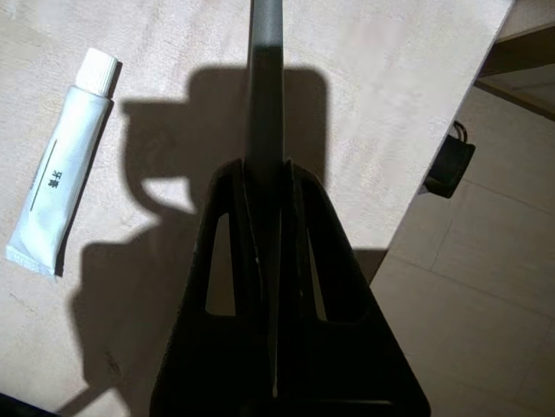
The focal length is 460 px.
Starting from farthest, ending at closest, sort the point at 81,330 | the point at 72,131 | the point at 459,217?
the point at 459,217, the point at 81,330, the point at 72,131

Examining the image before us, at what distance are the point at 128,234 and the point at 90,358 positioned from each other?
0.149 feet

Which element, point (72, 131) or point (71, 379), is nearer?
point (72, 131)

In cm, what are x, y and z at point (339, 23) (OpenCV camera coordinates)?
(2.0, -6.0, 15.1)

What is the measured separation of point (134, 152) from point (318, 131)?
61 millimetres

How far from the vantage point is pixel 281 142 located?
0.430 feet

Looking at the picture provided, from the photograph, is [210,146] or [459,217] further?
[459,217]

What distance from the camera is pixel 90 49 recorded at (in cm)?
13.2

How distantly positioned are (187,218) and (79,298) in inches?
1.77

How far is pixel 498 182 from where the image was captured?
3.217ft

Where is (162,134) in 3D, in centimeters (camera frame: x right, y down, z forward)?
(-3.7, -2.4, 14.6)

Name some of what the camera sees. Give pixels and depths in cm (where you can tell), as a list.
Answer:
- toothbrush (266, 18)
- small white tube (64, 169): 13.2 cm

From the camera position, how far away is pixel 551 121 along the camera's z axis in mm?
973

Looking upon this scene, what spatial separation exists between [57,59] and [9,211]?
51 mm

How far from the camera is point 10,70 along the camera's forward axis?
0.135m

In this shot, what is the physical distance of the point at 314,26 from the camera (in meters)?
0.149

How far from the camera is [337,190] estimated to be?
16.0 centimetres

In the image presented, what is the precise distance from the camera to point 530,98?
90.8cm
